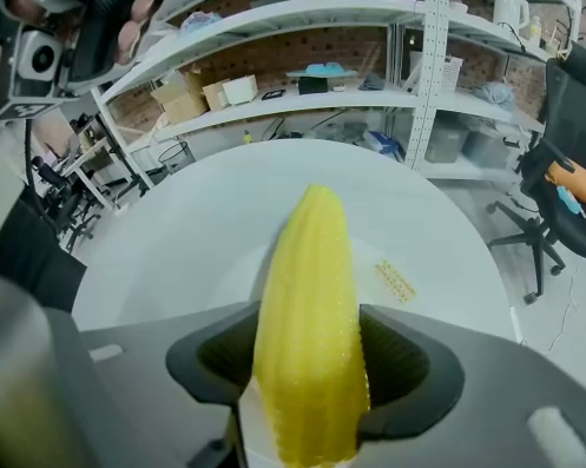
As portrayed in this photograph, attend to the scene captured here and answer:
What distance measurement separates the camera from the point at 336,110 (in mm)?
1110

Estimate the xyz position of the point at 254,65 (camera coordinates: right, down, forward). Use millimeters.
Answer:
(-327, -1238, 1000)

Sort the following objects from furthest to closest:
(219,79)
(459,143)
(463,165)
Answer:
(219,79) → (463,165) → (459,143)

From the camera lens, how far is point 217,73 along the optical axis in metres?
1.070

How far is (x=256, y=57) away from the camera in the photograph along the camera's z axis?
949 mm

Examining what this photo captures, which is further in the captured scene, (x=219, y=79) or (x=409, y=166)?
(x=219, y=79)

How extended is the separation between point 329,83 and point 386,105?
323 millimetres

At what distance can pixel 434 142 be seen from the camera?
0.753 m

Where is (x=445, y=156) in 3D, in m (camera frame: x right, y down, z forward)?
(0.910, -0.458, 0.789)

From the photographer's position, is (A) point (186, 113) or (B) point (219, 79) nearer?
(A) point (186, 113)

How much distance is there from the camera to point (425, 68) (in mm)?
433

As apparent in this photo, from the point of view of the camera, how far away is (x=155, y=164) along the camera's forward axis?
1.805 meters

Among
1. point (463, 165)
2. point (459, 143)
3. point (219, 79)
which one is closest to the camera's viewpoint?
point (459, 143)

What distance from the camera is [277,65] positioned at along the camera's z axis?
98.2 cm

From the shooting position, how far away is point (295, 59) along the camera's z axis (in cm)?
93.0

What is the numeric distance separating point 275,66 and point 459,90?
4.265 feet

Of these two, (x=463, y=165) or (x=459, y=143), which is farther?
(x=463, y=165)

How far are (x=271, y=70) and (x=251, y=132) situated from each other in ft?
1.736

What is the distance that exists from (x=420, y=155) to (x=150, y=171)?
273.0cm

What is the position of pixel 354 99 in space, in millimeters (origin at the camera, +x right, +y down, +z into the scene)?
(261, -593, 632)

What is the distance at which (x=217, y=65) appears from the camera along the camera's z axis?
1.016m

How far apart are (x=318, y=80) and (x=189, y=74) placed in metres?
0.713

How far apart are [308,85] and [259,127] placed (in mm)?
758
